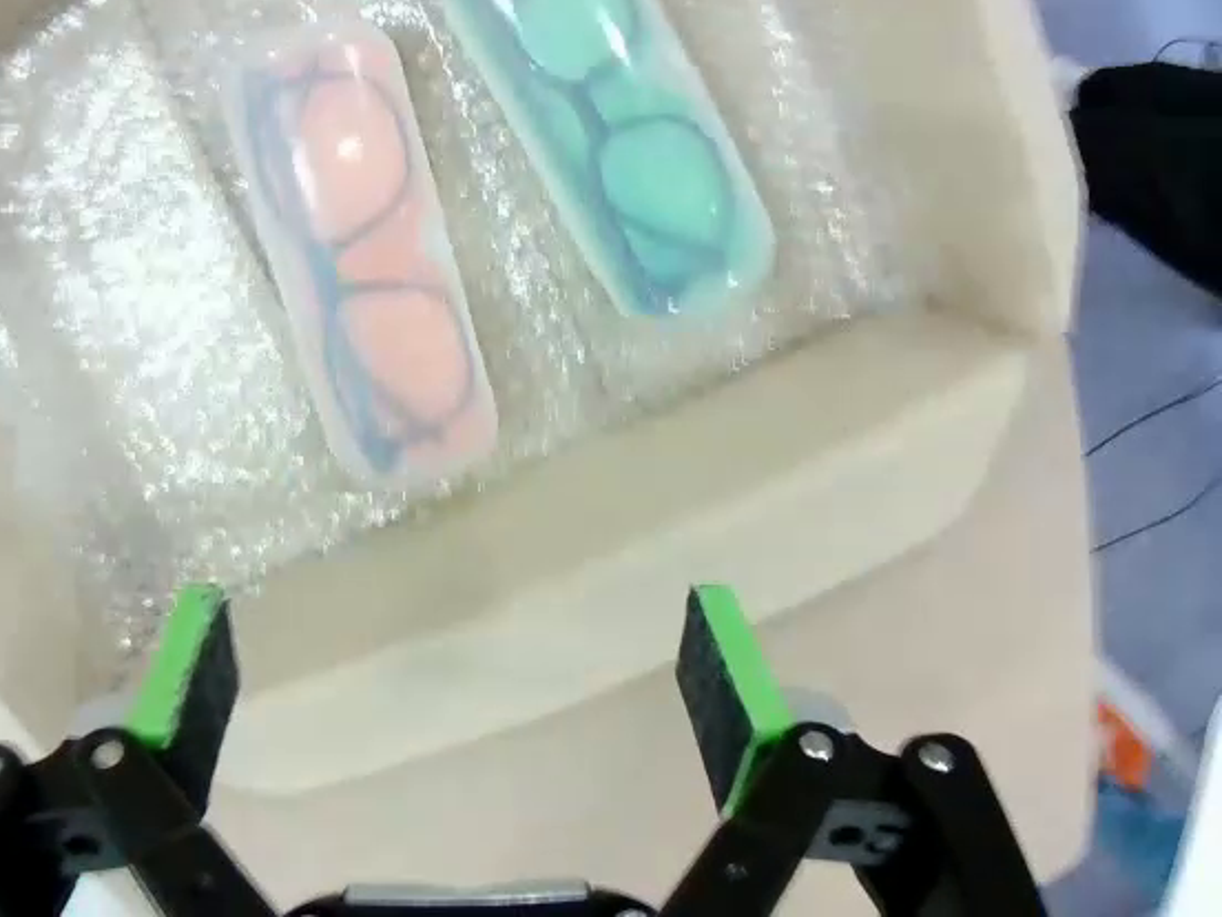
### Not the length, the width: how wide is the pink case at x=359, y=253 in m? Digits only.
0.065

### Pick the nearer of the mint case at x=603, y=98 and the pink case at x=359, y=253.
mint case

